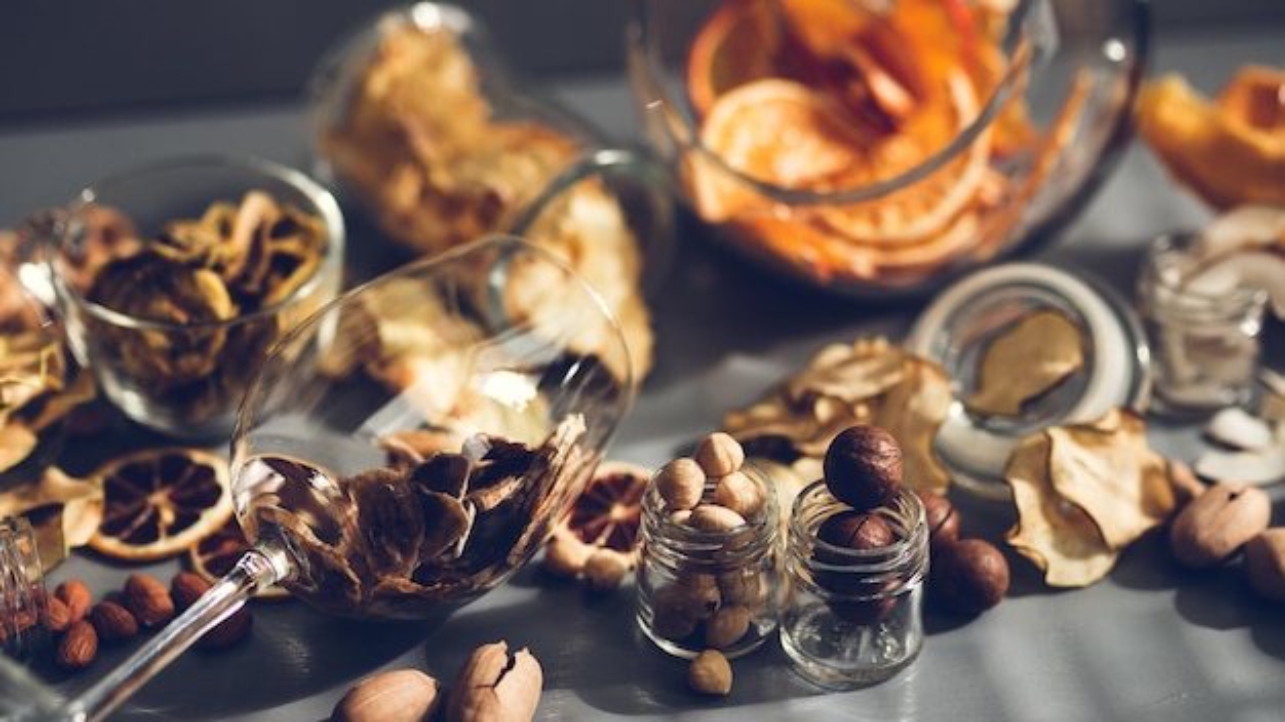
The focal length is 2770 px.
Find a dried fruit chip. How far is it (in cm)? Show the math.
Position in the image: (848, 405)
Edge pixels: (723, 425), (953, 396)
Apparent size = √((953 - 723)² + (425 - 396)²) = 232 px
Actual size ≈ 7.2 cm
Depth = focal length · actual size / apparent size = 2770 · 7.2 / 232 = 86.0 cm
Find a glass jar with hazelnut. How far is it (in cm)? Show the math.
Position in the image: (709, 556)
Edge pixels: (707, 437), (707, 649)
Apparent size = 649 - 437 = 212 px
Actual size ≈ 6.0 cm
Depth = focal length · actual size / apparent size = 2770 · 6.0 / 212 = 78.4 cm
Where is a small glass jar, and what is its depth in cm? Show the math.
Position in the image: (854, 595)
Edge pixels: (842, 688), (875, 511)
Apparent size = √((875 - 842)² + (688 - 511)²) = 180 px
Actual size ≈ 5.1 cm
Depth = focal length · actual size / apparent size = 2770 · 5.1 / 180 = 78.5 cm
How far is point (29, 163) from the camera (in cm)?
104.2
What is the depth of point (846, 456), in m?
0.784
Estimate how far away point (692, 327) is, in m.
0.938
